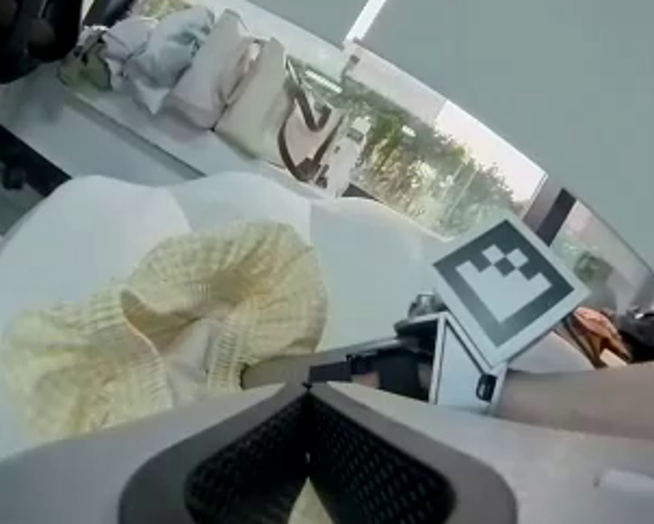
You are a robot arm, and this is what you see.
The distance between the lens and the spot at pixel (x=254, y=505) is 84 millimetres.
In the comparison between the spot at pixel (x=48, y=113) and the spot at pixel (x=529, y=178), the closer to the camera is the spot at pixel (x=48, y=113).
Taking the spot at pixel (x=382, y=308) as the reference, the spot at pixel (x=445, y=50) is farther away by 261 millimetres.
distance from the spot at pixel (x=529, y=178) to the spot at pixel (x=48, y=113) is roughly 1561 millimetres
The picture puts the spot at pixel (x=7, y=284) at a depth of 168 millimetres.
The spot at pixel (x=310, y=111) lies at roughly 723 millimetres from the camera.
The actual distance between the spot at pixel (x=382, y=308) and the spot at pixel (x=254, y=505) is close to 460 millimetres.
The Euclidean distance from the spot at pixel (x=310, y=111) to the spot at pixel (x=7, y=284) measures 696 millimetres.
